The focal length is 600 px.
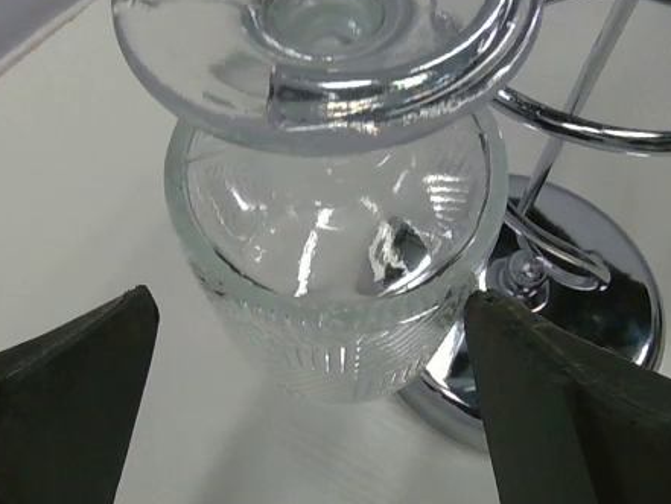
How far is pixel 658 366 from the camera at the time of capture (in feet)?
0.92

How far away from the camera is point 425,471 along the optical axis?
266mm

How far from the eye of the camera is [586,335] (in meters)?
0.28

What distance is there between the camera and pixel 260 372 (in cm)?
28.8

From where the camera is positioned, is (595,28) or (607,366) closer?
(607,366)

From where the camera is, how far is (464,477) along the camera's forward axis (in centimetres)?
26.5

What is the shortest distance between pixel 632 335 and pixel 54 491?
25.7cm

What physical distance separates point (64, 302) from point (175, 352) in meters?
0.07

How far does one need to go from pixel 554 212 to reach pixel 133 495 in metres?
0.25

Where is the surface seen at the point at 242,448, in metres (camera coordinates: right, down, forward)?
(-0.042, 0.088, 0.270)

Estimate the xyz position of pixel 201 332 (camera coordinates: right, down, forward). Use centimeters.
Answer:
(-6.7, 4.0, 29.8)

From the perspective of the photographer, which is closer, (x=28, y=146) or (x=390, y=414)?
(x=390, y=414)

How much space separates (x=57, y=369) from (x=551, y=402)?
0.08 metres

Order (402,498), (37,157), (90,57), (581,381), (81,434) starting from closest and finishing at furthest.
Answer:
(581,381) → (81,434) → (402,498) → (37,157) → (90,57)

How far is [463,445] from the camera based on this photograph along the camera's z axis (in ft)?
0.89

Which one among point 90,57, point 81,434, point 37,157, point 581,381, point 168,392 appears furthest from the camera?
point 90,57

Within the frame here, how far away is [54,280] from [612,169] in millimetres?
321

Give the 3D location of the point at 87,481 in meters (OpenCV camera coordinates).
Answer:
(-0.047, 0.043, 0.112)

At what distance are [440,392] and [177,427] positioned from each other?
12.1 centimetres

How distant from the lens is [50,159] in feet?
1.16

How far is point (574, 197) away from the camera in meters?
0.33

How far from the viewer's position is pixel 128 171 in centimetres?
34.8

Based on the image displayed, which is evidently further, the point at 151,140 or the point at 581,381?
the point at 151,140
